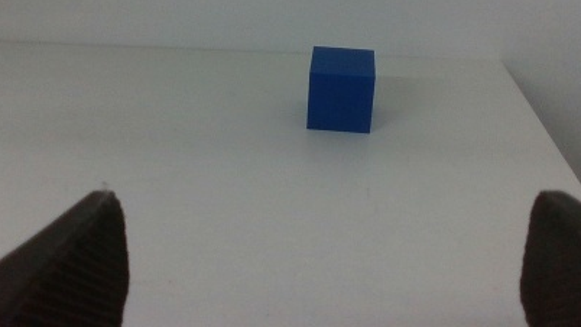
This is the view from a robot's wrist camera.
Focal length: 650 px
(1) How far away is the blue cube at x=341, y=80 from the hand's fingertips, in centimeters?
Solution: Approx. 37.7 centimeters
